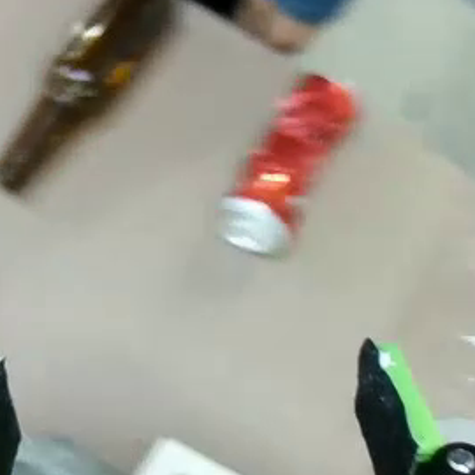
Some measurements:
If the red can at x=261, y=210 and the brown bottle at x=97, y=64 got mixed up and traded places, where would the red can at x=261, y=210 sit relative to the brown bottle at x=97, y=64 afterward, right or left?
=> Left.
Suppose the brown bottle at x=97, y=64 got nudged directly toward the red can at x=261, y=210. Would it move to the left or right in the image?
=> Right.
